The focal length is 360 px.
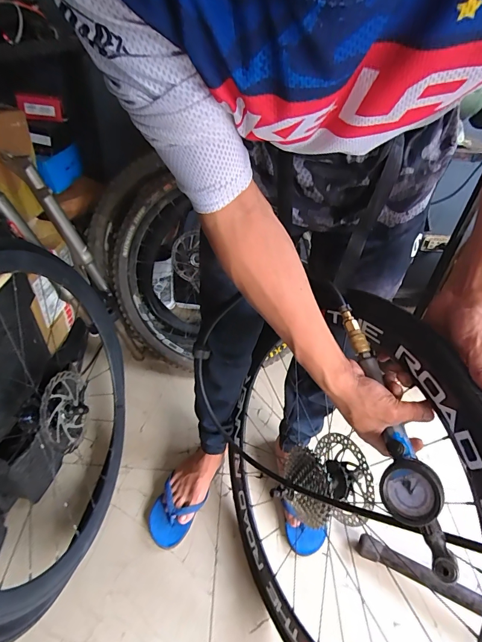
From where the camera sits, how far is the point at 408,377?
1.536 ft

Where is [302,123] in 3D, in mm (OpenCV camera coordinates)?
(48, -155, 280)

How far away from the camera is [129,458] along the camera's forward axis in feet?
3.175

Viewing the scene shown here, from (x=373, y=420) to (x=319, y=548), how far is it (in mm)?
583

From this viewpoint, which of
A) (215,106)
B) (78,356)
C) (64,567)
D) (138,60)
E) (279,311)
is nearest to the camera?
(138,60)

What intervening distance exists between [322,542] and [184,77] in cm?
94.1

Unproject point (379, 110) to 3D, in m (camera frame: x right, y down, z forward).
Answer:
(0.107, -0.164, 0.276)

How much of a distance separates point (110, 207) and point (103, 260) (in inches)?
6.49

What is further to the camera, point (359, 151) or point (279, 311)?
point (279, 311)

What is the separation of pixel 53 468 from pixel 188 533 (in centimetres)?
37.2

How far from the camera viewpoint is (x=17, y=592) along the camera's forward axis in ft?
1.870

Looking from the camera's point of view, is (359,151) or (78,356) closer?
(359,151)

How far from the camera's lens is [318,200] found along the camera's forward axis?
51.3 cm

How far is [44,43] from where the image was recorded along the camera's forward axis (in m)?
0.878

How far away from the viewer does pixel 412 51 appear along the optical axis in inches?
8.99

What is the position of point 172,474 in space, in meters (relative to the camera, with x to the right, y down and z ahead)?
(-0.174, 0.393, 0.906)

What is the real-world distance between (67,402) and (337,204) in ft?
1.983

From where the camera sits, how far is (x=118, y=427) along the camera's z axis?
3.157 feet

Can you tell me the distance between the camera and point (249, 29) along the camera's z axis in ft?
0.692

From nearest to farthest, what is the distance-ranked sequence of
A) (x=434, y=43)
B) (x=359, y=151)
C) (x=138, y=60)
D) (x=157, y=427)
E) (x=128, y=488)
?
(x=434, y=43), (x=138, y=60), (x=359, y=151), (x=128, y=488), (x=157, y=427)

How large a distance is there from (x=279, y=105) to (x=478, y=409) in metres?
0.367

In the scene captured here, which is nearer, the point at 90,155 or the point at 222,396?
the point at 222,396

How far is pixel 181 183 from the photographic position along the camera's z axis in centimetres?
34.8
